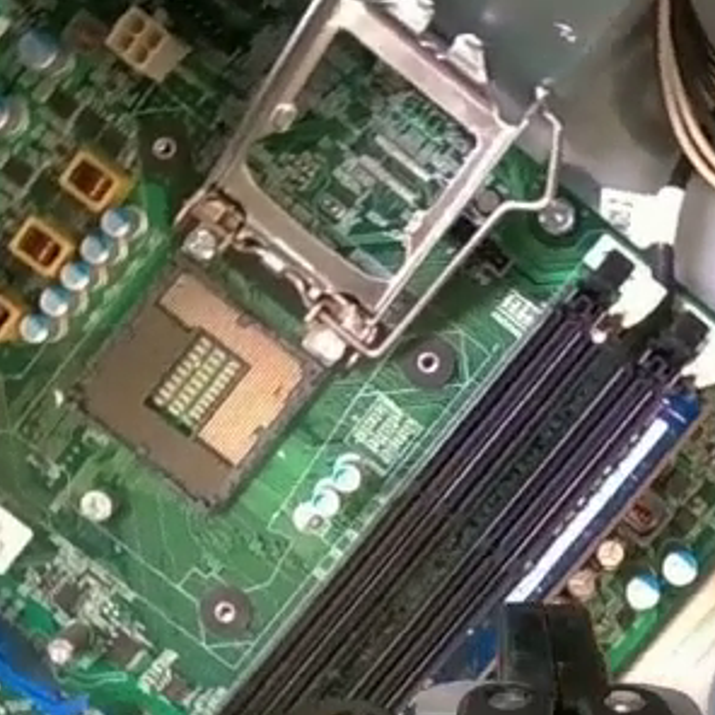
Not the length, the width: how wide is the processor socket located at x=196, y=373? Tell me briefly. About 4.0cm.
